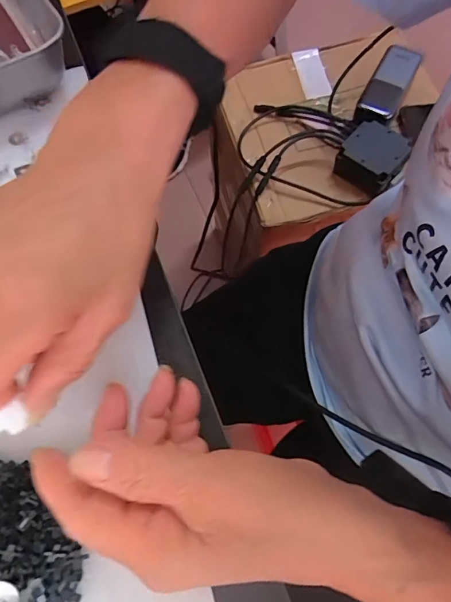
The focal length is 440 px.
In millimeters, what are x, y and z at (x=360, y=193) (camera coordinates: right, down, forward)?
(193, -154, 626)

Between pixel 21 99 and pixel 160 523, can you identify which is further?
pixel 21 99

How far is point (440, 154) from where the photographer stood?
0.248 m

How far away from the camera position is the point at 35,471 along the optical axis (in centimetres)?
20.6

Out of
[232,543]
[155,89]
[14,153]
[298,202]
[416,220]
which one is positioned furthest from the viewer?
[298,202]

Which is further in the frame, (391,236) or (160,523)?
(391,236)

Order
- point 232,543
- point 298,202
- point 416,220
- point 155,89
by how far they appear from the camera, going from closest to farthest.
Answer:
point 232,543 → point 155,89 → point 416,220 → point 298,202

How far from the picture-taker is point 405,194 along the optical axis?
291 millimetres

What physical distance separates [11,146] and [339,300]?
28.1 centimetres

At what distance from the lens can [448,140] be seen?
0.240 metres

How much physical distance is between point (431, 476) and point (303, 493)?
0.658 feet

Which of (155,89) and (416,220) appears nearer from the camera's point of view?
(155,89)

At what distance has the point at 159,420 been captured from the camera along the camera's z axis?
22.7 centimetres

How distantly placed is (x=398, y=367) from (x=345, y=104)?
52.5cm

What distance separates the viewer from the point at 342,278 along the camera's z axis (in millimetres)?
378

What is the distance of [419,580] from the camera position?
17.2cm

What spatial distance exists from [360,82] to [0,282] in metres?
0.696

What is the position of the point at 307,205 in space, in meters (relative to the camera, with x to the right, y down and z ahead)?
(0.116, -0.136, 0.621)

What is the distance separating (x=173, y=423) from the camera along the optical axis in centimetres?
23.0

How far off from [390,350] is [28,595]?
26.6 cm

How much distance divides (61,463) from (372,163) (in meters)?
0.544

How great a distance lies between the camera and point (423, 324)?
0.962 ft

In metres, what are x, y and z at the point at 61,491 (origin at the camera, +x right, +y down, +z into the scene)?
(-0.073, 0.085, 0.195)
